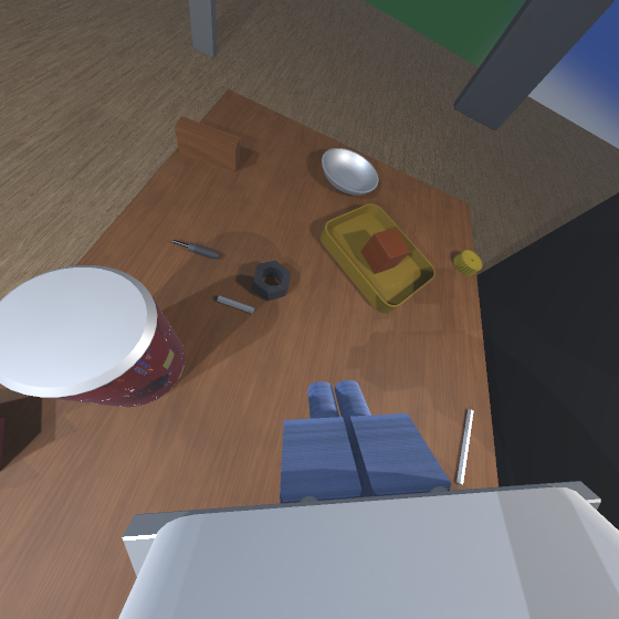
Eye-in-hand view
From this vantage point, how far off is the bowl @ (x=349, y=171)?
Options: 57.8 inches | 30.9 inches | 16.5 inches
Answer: 16.5 inches
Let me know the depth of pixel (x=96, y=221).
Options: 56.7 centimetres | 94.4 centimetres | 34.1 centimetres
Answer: 94.4 centimetres
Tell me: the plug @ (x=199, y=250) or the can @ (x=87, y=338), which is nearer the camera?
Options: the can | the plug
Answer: the can
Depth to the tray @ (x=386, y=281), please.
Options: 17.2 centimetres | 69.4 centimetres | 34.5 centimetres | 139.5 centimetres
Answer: 34.5 centimetres
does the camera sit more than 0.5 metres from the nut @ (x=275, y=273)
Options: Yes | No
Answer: No
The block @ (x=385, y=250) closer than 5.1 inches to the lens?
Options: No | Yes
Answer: No
